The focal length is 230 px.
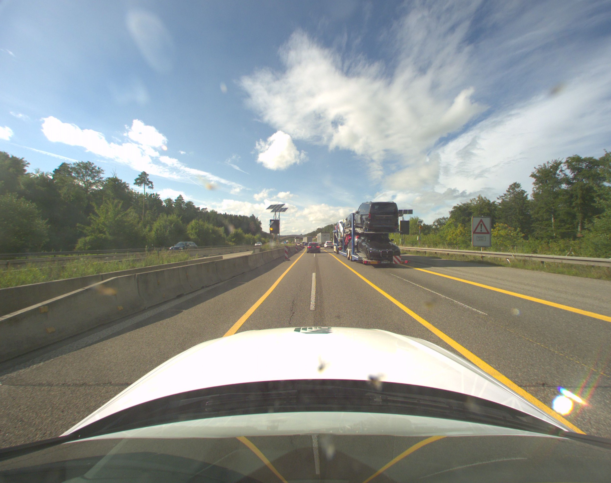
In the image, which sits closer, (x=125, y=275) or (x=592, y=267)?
(x=125, y=275)

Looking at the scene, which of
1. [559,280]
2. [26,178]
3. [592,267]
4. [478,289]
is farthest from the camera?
[26,178]

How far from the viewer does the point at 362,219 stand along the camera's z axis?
1601 centimetres

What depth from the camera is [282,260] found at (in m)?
18.7

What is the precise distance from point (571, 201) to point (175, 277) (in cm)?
8225

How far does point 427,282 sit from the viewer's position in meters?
8.09

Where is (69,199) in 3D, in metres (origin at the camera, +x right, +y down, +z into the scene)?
(-50.33, -8.47, 47.93)

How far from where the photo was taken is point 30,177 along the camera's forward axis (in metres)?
41.1

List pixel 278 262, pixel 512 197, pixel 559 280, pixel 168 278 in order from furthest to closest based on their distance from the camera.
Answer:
pixel 512 197 → pixel 278 262 → pixel 559 280 → pixel 168 278

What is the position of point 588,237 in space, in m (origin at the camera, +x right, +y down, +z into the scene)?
(20.64, -0.17, 16.93)

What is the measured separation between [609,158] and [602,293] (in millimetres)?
20812

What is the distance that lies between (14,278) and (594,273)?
661 inches

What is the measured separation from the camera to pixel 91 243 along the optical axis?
2779 centimetres

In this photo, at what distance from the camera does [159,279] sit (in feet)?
19.8

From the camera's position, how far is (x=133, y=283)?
5278 mm

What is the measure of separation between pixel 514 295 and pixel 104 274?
1038 centimetres

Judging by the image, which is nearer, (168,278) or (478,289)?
(168,278)

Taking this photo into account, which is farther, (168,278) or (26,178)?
(26,178)

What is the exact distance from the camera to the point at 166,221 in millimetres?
44108

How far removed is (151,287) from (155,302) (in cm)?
39

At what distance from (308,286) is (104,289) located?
5219mm

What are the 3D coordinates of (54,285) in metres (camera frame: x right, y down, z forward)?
(-4.94, 0.86, 4.42)

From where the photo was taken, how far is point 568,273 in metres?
9.52
